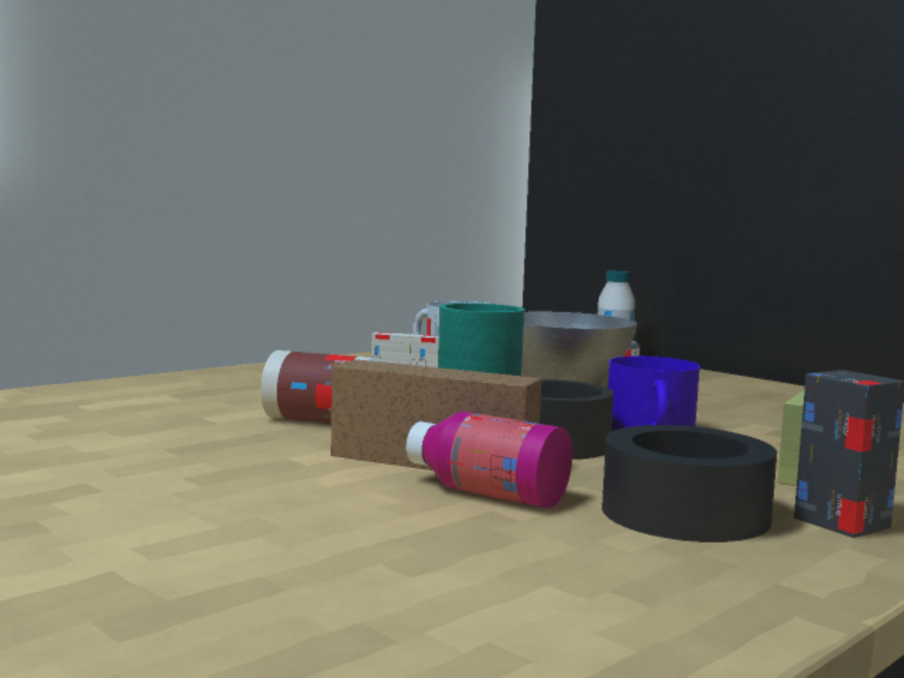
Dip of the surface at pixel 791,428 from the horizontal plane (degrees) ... 90°
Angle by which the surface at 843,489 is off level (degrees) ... 90°
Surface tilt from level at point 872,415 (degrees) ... 90°
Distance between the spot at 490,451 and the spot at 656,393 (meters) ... 0.24 m
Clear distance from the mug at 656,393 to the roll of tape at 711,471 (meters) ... 0.10 m
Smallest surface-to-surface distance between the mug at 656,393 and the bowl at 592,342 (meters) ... 0.09 m
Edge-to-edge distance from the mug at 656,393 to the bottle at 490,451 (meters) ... 0.15 m
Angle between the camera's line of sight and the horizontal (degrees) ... 8°
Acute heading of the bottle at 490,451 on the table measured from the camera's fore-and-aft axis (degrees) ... 58°
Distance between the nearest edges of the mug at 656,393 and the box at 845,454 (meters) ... 0.16 m
